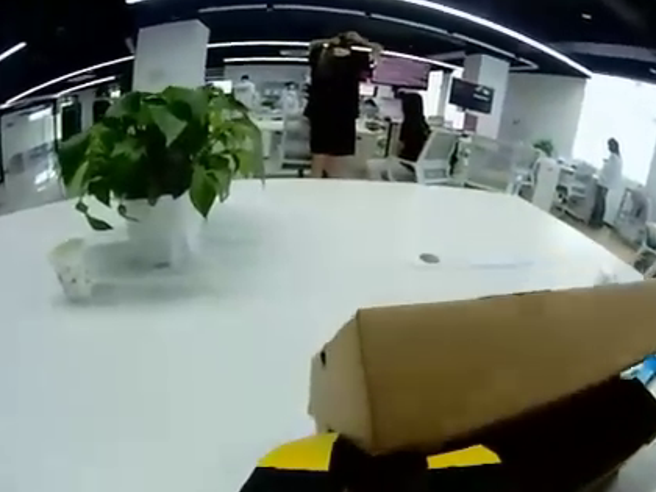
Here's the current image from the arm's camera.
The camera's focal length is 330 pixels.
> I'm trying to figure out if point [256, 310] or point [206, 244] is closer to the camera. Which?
Point [256, 310]
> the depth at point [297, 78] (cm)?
About 603.2 cm
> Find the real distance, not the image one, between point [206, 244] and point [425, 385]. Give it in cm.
About 58.9 cm
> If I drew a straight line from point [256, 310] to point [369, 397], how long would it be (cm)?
About 36.9 cm
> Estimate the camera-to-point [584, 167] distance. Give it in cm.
About 379.6 cm
